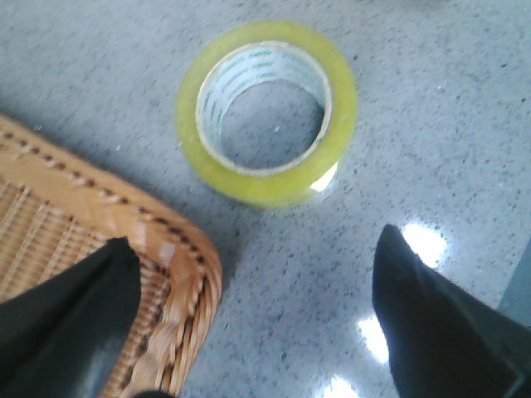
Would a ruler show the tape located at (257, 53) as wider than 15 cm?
No.
